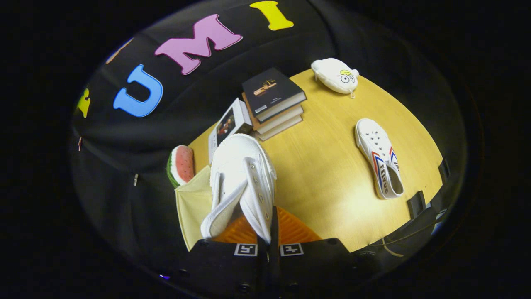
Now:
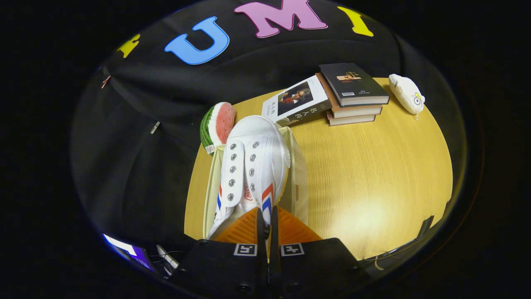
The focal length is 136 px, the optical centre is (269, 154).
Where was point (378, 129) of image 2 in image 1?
[309, 127]
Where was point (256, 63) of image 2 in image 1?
[192, 101]
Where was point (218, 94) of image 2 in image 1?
[173, 138]
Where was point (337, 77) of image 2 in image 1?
[254, 92]
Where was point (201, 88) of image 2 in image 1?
[158, 136]
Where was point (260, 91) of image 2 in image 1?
[206, 126]
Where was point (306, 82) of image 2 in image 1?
[231, 108]
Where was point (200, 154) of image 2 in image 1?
[177, 194]
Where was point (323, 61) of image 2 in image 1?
[249, 76]
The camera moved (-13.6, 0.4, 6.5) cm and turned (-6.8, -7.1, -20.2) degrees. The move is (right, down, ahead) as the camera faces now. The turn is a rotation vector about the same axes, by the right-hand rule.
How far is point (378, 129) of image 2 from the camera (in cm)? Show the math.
Same point in image 1: (309, 127)
Lens distortion: too large to triangulate
Estimated depth: about 33.5 cm
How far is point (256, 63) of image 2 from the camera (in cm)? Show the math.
Same point in image 1: (192, 101)
Lens distortion: too large to triangulate
Estimated depth: about 54.6 cm
